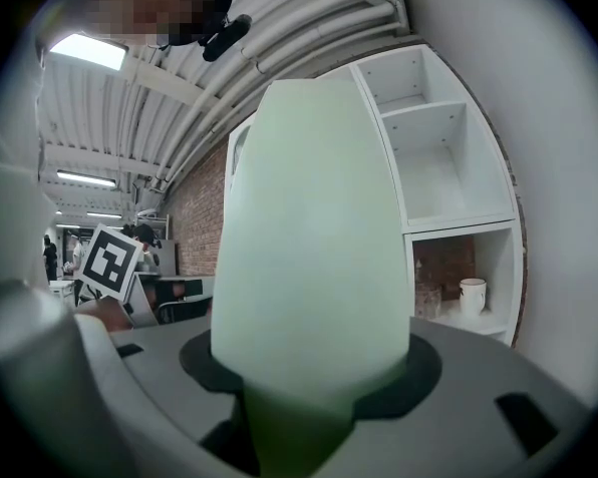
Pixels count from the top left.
Q1. What distance is the spot at [197, 146] from the camera at, in meters? Answer in JSON.
A1. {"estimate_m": 1.46}

Q2. What distance is the spot at [197, 294] from the camera at, in meters? Answer in JSON.
A2. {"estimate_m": 0.16}

Q3. What distance is the spot at [214, 181] from the camera at, in meters? Answer in JSON.
A3. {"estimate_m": 1.43}

Q4. What distance is the spot at [440, 277] from the camera at, in meters? Answer in JSON.
A4. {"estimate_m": 0.46}

Q5. What distance is the spot at [438, 226] from the camera at, in meters? Answer in JSON.
A5. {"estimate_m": 0.26}

Q6. What distance is the spot at [189, 220] from the camera at, in meters? Answer in JSON.
A6. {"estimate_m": 1.81}

Q7. how far away is the spot at [178, 178] from the camera in this shot
Give it in meters. Answer in JSON.
A7. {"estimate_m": 2.32}

Q8. If you stretched a string from the spot at [178, 178] straight to the spot at [214, 181], how long would it be, in meters? Answer in JSON.
A8. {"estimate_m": 1.73}

